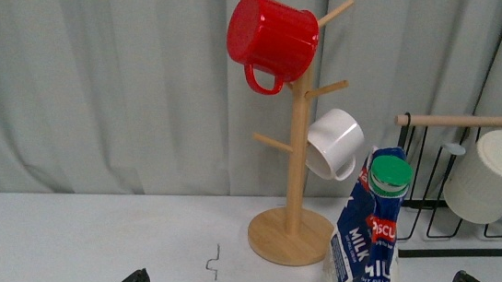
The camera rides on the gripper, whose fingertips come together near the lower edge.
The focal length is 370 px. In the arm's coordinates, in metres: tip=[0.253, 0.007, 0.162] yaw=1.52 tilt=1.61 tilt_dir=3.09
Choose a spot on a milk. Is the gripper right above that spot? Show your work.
Milk: at (364, 264)
Spot straight below the gripper: below the image
Gap right in the image ≈ 0.079 m
Gap up in the image ≈ 0.155 m
Image right, in the arm's axes = (cos(yaw), sin(yaw)) = (cos(1.52), sin(1.52)) = (0.051, 0.999)
Image up, in the arm's axes = (-sin(yaw), cos(yaw)) = (-0.999, 0.051)
Move = gap right × image right + gap up × image up = 0.079 × (0.051, 0.999) + 0.155 × (-0.999, 0.051) = (-0.151, 0.087) m
Goal = tip + move = (0.253, 0.007) + (-0.151, 0.087) = (0.102, 0.094) m
Length of the move = √((-0.151)² + 0.087²) = 0.174 m
Lined up (within 0.02 m)? 0.174 ≥ 0.02, so no
